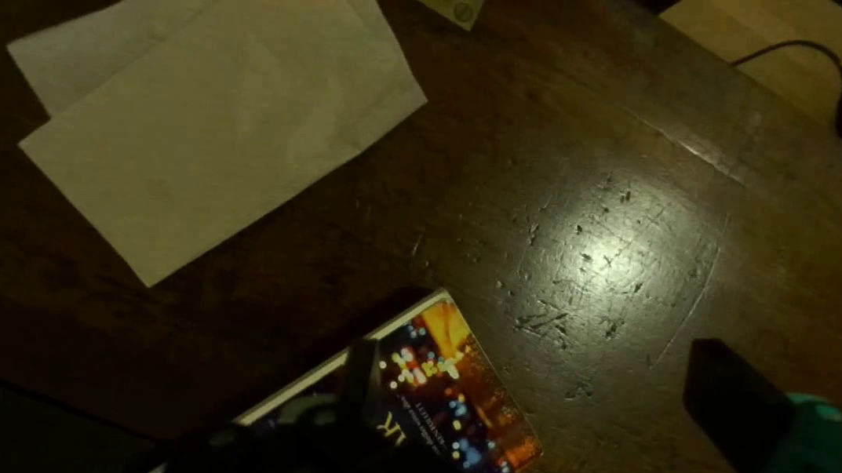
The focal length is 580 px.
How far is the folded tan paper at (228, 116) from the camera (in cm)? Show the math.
True size ≈ 9.3 cm
Edge pixels: (171, 36), (287, 199)
Apparent size = √((287 - 171)² + (199 - 36)²) = 200 px
Depth = focal length · true size / apparent size = 580 · 9.3 / 200 = 27.0 cm
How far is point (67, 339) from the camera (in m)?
0.278
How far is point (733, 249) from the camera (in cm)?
34.9
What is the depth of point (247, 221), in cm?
28.8
